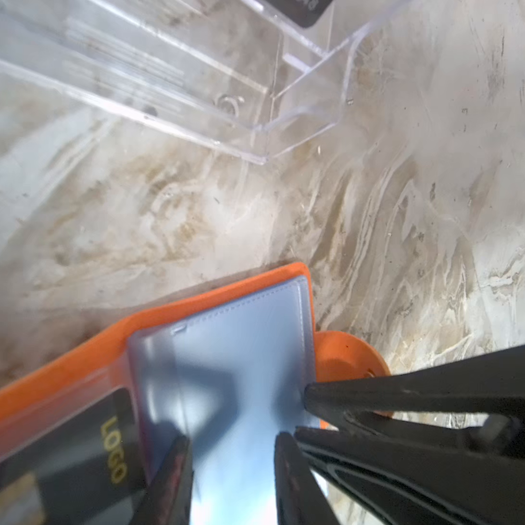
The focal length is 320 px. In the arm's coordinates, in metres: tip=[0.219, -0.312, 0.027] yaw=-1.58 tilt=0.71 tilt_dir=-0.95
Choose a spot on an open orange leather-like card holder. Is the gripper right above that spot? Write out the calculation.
Open orange leather-like card holder: at (56, 377)
Going straight down, the gripper lands at: (207, 438)
Gap right in the image ≈ -0.041 m
Gap up in the image ≈ 0.029 m
Image right, in the arm's axes = (cos(yaw), sin(yaw)) = (cos(-1.58), sin(-1.58)) = (-0.009, -1.000)
Image up, in the arm's axes = (-sin(yaw), cos(yaw)) = (1.000, -0.009)
Move = gap right × image right + gap up × image up = -0.041 × (-0.009, -1.000) + 0.029 × (1.000, -0.009) = (0.029, 0.041) m
New position = tip + move = (0.219, -0.312) + (0.029, 0.041) = (0.248, -0.271) m
Distance to move = √(0.029² + 0.041²) = 0.050 m
Lined up (within 0.02 m)? 0.050 ≥ 0.02, so no
